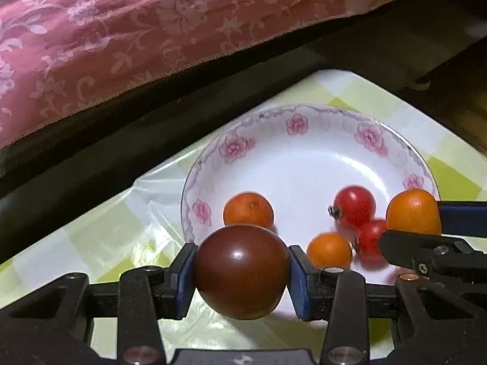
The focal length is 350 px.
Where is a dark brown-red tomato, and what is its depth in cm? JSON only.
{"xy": [241, 271], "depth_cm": 12.1}
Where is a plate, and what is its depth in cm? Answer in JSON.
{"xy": [300, 156], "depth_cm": 28.4}
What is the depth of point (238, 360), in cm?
6.0
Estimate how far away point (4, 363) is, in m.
0.047
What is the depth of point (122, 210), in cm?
26.7
